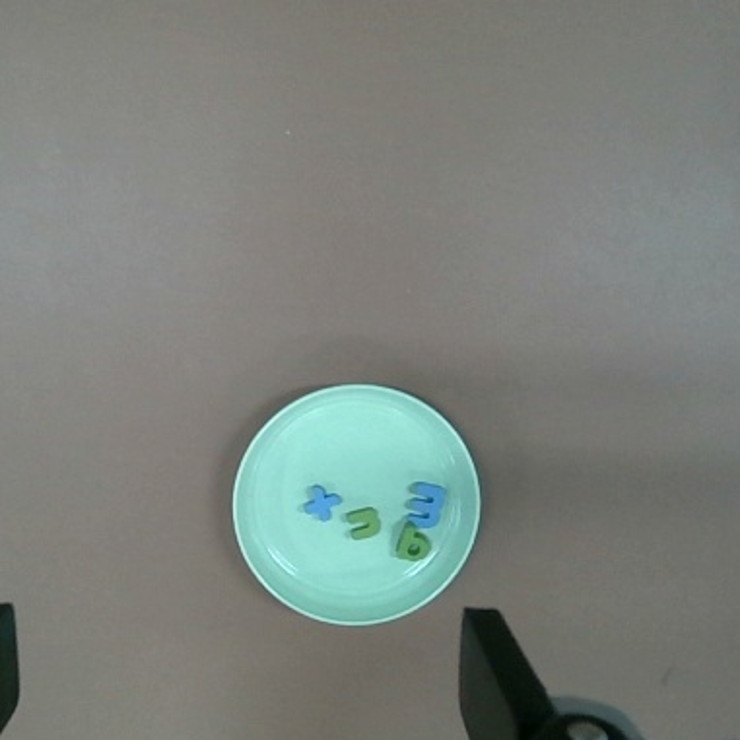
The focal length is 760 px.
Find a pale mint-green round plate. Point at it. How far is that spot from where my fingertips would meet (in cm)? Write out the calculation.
Where the fingertips would meet: at (238, 650), depth ≈ 16.4 cm
Pale mint-green round plate: at (364, 443), depth ≈ 62.5 cm
Forward = object depth - fingertip depth = 62.5 - 16.4 = 46.1 cm
Right of the fingertips ≈ 7.5 cm
Down from the fingertips ≈ 0.2 cm
Distance = √(forward² + right² + down²) = √(46.1² + 7.5² + 0.2²) = 46.7 cm
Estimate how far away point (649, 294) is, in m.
0.62
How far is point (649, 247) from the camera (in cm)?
61.9
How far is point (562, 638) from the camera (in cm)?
65.0
